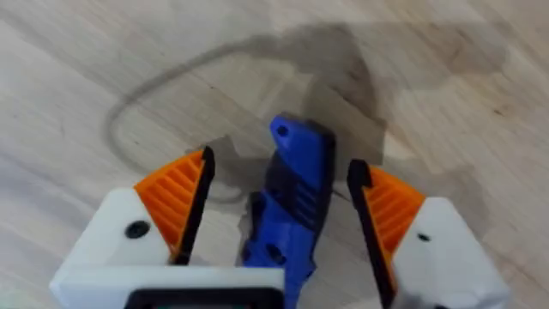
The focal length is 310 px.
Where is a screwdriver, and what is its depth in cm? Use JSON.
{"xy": [295, 202], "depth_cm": 20.0}
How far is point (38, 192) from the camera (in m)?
0.238
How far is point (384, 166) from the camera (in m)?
0.230
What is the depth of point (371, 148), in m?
0.225
